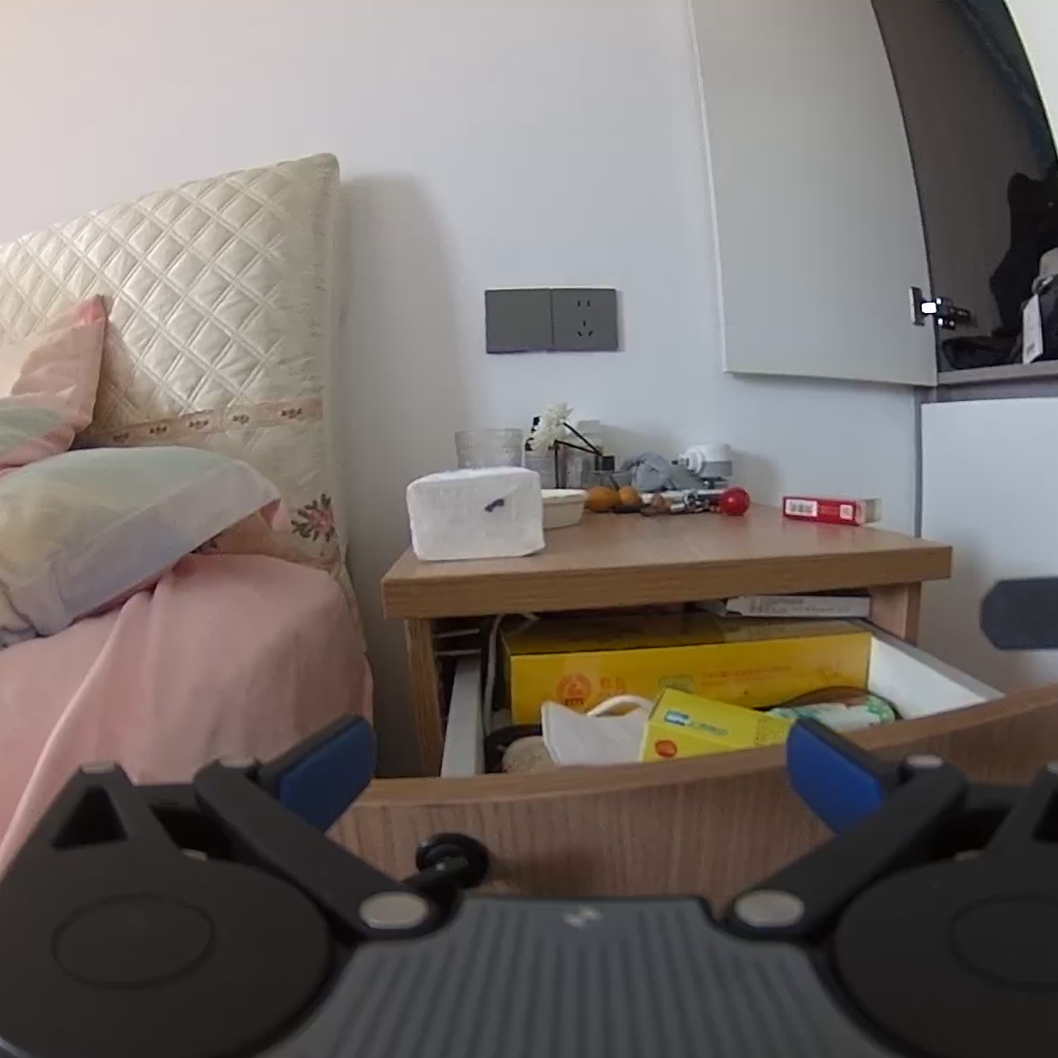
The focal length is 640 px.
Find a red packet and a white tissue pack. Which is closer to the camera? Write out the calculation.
Red packet: pixel (830, 510), depth ~ 55.6 cm
White tissue pack: pixel (477, 514), depth ~ 41.4 cm
Depths: 41.4 < 55.6
Closer to the camera: white tissue pack
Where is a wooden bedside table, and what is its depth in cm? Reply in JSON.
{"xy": [662, 557], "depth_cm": 41.0}
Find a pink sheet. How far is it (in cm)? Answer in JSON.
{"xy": [119, 682], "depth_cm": 25.8}
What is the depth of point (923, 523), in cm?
88.9
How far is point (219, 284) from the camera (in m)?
0.583
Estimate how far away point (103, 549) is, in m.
0.345
